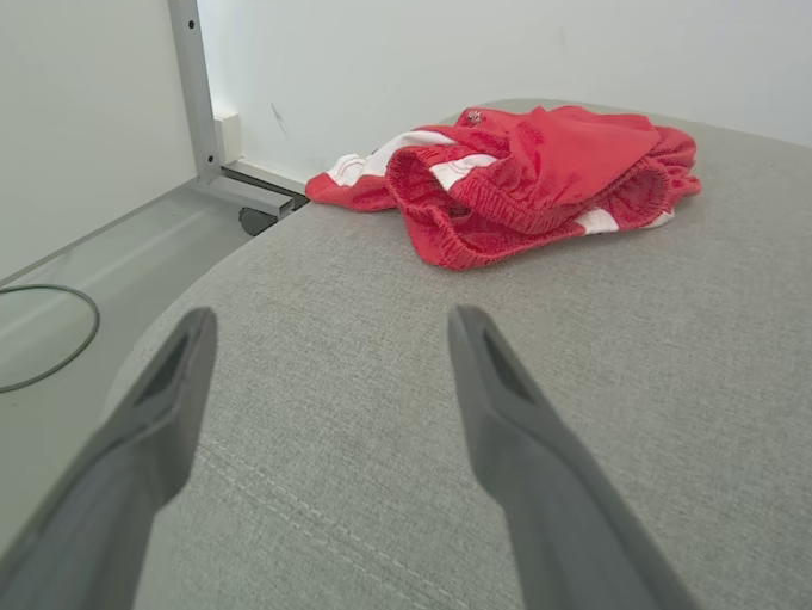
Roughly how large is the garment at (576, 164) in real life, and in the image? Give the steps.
Actual span ≈ 19.5 cm
Edges: (378, 210), (690, 138)
Span in pixels = √((690 − 378)² + (210 − 138)²) = 320 px
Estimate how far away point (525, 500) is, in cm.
7.6
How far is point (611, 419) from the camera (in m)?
0.235
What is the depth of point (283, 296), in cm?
31.5
